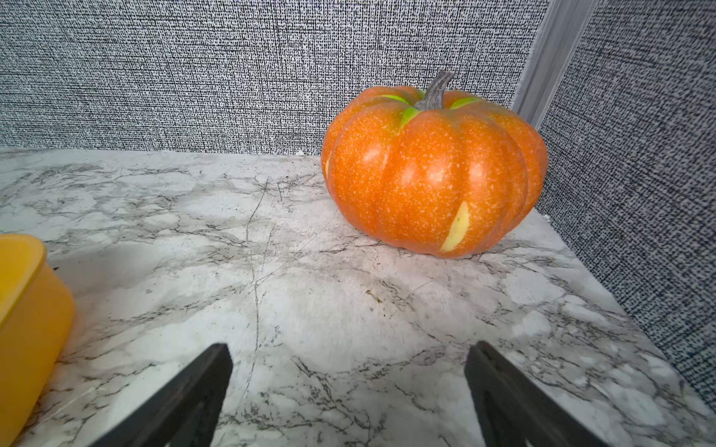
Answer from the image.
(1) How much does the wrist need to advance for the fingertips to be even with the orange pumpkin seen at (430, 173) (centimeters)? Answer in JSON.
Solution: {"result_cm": 12.3}
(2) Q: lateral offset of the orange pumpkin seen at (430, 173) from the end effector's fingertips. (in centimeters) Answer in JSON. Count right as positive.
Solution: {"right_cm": 6.0}
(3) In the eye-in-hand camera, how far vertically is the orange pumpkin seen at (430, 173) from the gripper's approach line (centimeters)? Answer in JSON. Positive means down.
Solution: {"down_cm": -3.1}
